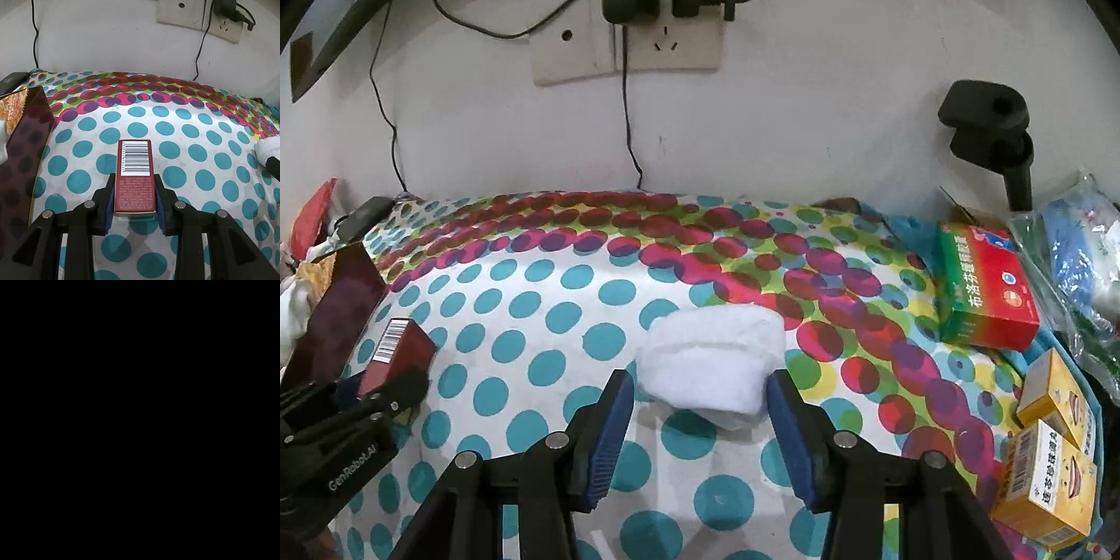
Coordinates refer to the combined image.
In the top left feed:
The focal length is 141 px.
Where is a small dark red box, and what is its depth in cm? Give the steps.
Location: (135, 176)
Edges: (116, 176), (154, 176)
Span in pixels = 154 - 116 = 38 px
True span ≈ 2.7 cm
Distance from the camera = focal length · true span / span in pixels = 141 · 2.7 / 38 = 10.0 cm
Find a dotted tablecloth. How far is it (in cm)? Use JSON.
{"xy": [182, 142], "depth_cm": 15.9}
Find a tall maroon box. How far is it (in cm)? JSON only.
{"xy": [18, 164], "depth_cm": 9.2}
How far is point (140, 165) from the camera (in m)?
0.103
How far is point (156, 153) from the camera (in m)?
0.148
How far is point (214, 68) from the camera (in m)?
0.233
